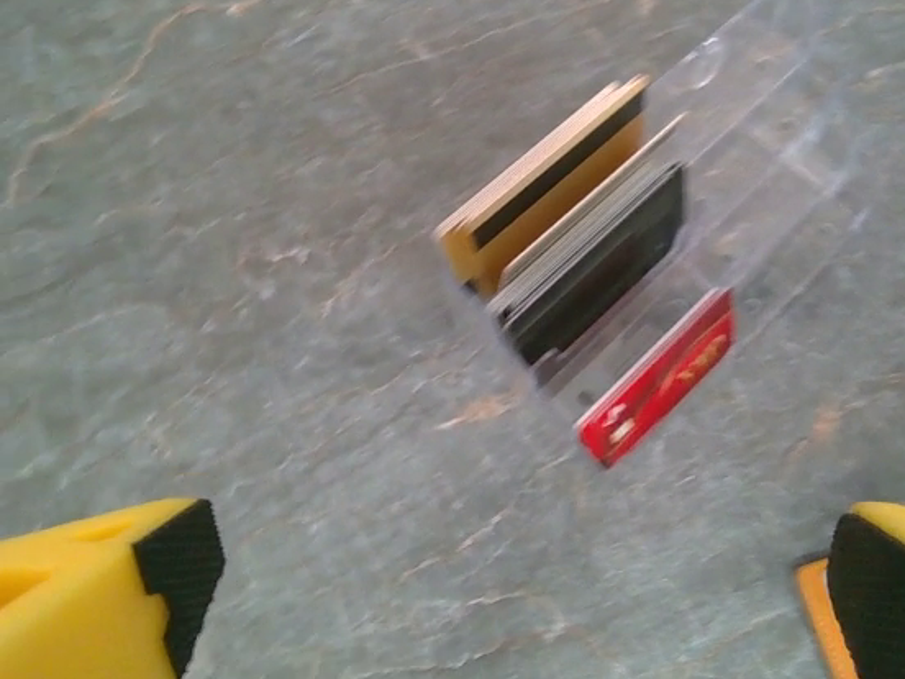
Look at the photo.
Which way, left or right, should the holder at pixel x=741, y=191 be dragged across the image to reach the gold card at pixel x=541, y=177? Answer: left
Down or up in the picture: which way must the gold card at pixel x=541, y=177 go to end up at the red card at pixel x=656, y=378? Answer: down
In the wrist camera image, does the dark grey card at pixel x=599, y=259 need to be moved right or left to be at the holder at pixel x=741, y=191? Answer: right
